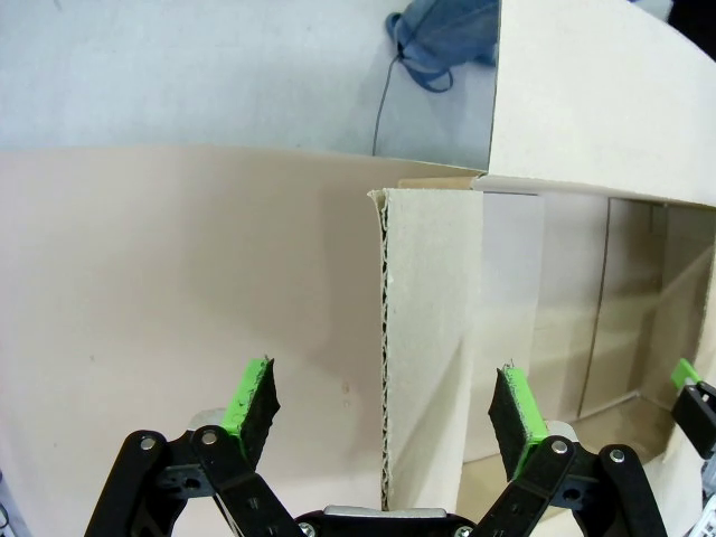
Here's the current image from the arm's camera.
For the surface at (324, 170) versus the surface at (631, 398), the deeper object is the surface at (631, 398).
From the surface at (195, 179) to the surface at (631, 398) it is 0.53 meters.
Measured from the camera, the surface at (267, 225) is 0.26 meters away.
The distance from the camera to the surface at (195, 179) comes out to 0.24 meters.
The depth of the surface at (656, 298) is 0.40 meters.
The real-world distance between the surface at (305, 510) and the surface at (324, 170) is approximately 0.29 meters.
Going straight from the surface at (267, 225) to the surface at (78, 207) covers 0.13 meters.
